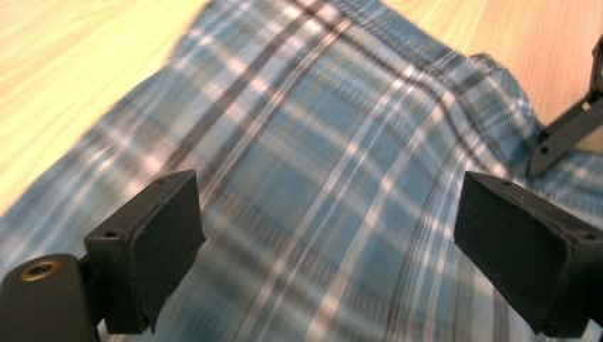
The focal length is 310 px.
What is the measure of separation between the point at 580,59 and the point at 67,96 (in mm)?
322

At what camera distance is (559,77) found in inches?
7.67

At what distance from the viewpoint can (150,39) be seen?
201 millimetres

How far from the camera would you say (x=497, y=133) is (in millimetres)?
157

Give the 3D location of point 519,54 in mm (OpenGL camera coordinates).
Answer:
(146, 78, -205)

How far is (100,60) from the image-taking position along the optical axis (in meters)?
0.19

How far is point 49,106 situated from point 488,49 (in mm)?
274

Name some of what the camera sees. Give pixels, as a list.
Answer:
- fabric [313,156]

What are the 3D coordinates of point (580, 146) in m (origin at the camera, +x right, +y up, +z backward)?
(0.147, 0.013, -0.161)

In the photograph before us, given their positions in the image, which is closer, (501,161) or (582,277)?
(582,277)

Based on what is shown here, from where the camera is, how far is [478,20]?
0.728 feet

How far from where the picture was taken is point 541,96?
0.613 ft

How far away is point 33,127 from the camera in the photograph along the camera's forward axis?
0.536 ft

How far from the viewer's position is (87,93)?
177mm

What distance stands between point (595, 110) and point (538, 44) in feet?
0.34

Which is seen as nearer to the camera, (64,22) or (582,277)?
(582,277)

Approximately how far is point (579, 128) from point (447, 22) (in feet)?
0.40

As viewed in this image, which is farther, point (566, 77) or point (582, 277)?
point (566, 77)
